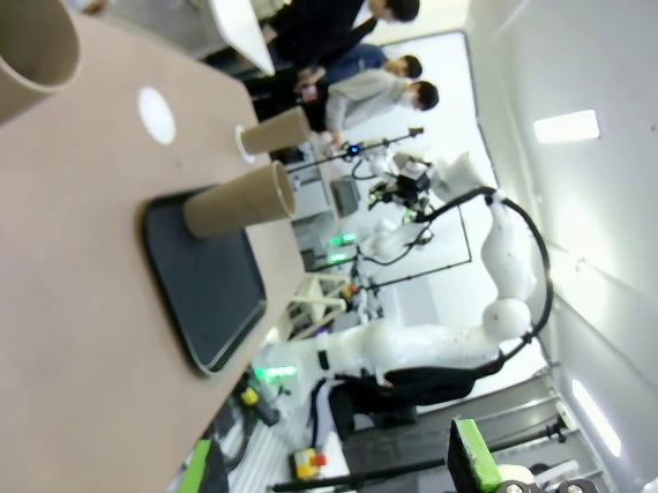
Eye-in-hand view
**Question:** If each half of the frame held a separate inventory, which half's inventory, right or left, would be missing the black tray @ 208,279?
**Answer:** right

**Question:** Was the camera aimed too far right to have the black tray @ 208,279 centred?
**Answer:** yes

